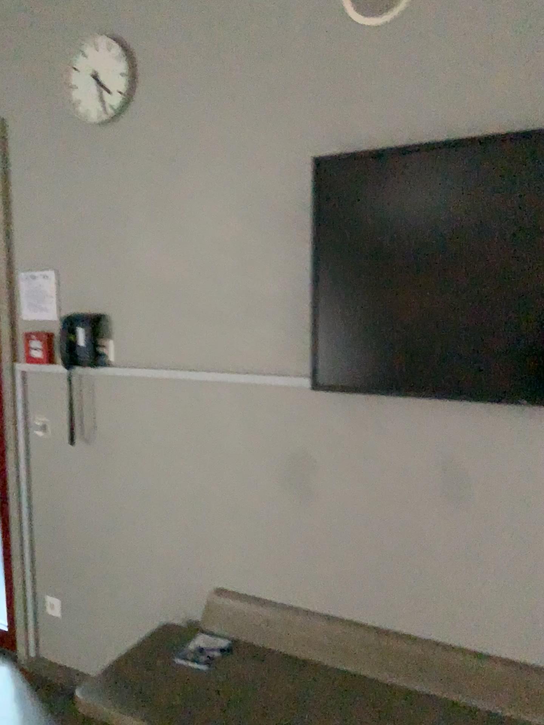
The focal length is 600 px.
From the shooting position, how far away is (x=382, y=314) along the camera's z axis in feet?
5.96

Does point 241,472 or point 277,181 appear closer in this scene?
point 277,181

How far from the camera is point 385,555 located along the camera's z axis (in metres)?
1.95

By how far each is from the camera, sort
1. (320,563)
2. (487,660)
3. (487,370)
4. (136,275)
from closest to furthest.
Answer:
1. (487,370)
2. (487,660)
3. (320,563)
4. (136,275)

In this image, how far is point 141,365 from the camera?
2.36 metres

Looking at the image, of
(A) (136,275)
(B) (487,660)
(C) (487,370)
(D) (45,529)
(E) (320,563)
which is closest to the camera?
(C) (487,370)

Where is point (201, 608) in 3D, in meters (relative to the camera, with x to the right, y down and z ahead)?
(-0.27, 0.97, 2.31)

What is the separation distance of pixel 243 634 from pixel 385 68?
1963 millimetres

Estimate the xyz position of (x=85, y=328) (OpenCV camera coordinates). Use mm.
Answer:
(-734, -103, 2385)

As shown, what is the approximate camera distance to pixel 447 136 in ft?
5.77

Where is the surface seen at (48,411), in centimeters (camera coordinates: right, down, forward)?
(-97, 24, 263)

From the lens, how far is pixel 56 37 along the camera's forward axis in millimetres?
2432

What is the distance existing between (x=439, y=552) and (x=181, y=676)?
3.08 ft

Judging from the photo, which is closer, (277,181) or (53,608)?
(277,181)

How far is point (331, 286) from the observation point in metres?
1.87

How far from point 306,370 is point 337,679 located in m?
1.00

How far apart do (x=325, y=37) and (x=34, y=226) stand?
1.44m

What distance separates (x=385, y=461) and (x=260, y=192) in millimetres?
990

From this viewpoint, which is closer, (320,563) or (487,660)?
(487,660)

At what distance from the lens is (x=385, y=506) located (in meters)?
1.94

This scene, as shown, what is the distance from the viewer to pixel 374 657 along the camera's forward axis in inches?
77.1

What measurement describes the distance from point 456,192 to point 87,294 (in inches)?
59.2

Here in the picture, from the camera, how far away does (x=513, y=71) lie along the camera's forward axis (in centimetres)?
166
